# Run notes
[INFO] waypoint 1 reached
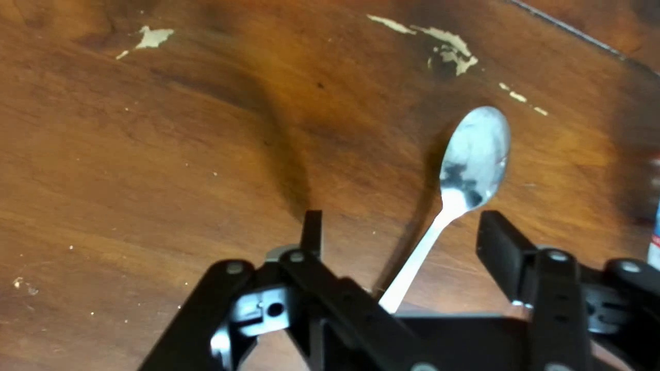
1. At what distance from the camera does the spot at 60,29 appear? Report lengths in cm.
14.6
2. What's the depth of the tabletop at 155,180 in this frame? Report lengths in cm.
16.5
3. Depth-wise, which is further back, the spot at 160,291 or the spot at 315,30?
spot at 160,291
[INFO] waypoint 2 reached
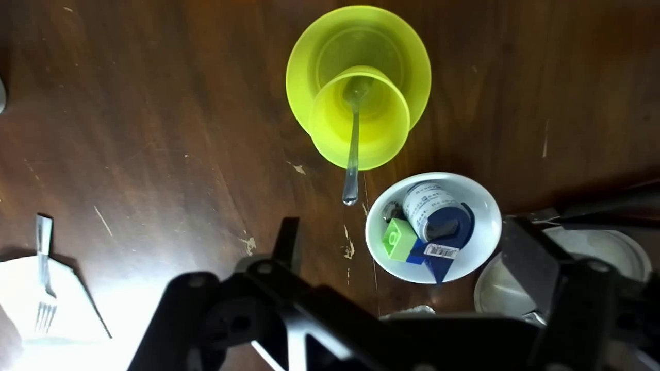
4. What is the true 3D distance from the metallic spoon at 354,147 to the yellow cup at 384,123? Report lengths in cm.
4.4
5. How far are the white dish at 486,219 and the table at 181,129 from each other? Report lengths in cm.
33.5
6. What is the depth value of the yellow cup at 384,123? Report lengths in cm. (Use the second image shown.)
34.6
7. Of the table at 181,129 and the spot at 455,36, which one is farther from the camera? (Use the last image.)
table at 181,129
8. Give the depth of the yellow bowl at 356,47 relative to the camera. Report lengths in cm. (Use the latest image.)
34.5
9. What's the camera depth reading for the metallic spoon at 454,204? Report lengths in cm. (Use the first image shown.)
17.7
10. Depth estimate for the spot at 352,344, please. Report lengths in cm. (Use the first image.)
8.1
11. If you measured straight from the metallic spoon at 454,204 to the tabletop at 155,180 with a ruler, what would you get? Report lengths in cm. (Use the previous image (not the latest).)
13.5
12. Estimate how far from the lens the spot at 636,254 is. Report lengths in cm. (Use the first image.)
19.5
